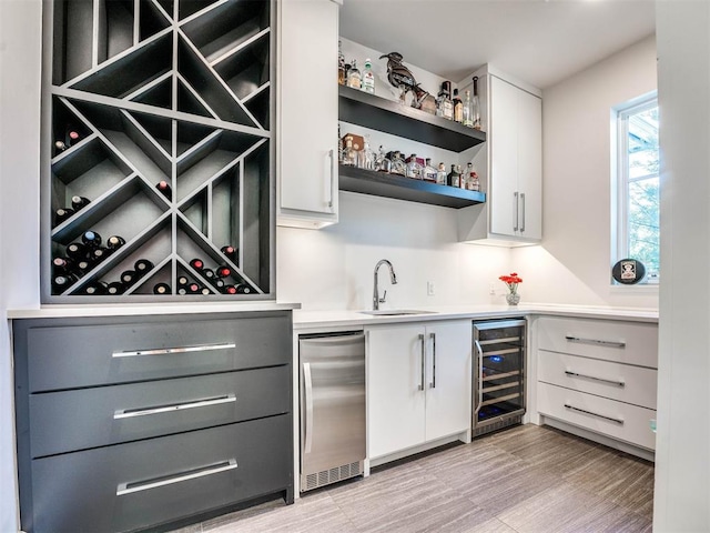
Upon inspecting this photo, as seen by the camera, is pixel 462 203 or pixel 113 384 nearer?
pixel 113 384

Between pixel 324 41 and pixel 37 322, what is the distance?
6.47 ft

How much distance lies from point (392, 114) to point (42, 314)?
7.18 feet

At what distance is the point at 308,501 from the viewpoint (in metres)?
1.74

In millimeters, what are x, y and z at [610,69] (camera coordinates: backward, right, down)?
(-2740, 1999, -1539)

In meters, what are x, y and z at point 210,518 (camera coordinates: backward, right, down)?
(-1.61, -0.66, 1.15)

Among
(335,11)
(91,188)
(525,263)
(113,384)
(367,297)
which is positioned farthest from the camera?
(525,263)

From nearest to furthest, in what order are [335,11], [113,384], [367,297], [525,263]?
[113,384], [335,11], [367,297], [525,263]

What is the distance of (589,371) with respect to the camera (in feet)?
7.70

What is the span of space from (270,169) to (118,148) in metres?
0.78

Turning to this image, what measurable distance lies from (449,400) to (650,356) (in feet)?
3.93

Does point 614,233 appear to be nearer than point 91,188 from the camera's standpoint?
No

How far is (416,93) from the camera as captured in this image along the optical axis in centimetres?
263

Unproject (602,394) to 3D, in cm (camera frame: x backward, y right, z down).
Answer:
(-228, 161, 83)

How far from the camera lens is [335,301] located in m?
2.47

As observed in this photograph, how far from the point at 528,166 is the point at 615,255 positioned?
101 cm

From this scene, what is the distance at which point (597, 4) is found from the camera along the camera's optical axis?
2.20 m

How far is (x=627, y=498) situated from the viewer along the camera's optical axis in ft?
5.79

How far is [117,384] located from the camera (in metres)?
1.38

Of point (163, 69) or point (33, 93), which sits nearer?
point (33, 93)

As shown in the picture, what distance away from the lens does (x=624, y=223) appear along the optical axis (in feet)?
9.04

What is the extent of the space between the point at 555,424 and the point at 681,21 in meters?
2.82

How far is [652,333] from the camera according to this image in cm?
207
